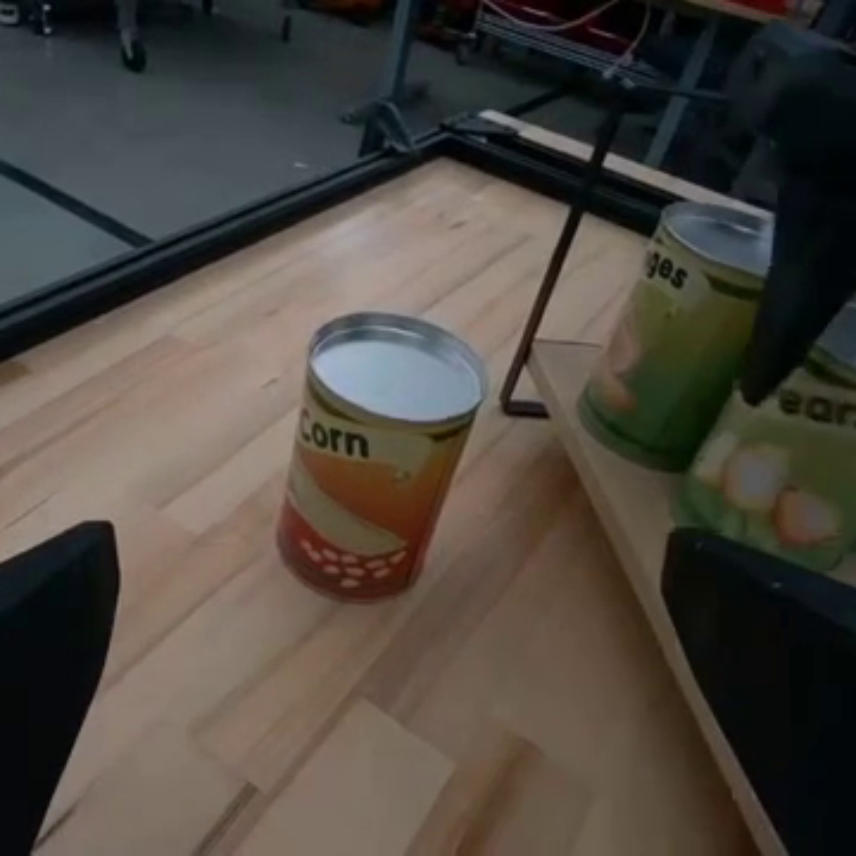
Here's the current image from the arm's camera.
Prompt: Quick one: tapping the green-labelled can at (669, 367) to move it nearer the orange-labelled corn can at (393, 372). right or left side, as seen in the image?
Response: Right.

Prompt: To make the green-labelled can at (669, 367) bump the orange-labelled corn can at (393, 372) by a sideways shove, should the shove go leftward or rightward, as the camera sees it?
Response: Leftward.

